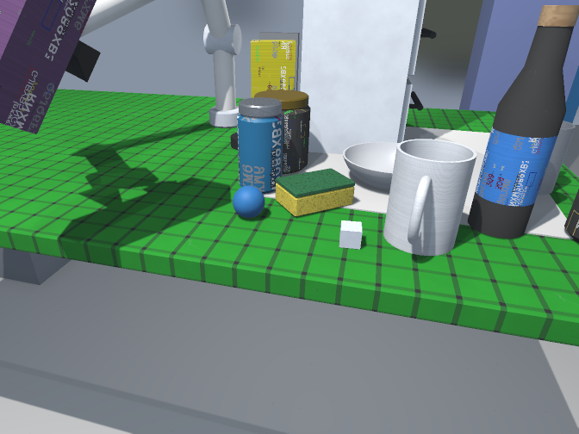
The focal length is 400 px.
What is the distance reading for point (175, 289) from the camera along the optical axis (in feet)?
6.075

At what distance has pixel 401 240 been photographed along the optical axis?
441mm

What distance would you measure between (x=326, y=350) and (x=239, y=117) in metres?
1.237

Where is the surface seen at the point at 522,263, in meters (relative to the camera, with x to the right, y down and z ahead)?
(0.235, 0.048, 0.430)

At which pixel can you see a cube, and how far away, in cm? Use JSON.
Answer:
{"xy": [351, 234], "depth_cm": 43.6}

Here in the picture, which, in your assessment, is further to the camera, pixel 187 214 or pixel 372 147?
pixel 372 147

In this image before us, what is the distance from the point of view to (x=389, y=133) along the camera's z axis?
0.691 metres

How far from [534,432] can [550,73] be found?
1311 millimetres

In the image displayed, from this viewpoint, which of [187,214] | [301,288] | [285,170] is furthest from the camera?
[285,170]

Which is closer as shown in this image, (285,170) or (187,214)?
(187,214)

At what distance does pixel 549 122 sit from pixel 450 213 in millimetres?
126

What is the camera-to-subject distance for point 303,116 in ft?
1.958

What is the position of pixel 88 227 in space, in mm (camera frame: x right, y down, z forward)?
(-240, 13, 466)

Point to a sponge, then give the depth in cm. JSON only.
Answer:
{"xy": [314, 191], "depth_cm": 49.8}

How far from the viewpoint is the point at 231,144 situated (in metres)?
0.746

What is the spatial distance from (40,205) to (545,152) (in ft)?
1.956

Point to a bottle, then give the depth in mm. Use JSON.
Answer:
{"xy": [525, 131], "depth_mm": 419}

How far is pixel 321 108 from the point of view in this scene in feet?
2.260

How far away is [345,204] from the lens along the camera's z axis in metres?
0.531

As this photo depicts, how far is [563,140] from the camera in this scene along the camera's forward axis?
0.548m

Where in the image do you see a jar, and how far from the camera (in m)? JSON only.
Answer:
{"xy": [260, 143], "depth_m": 0.522}
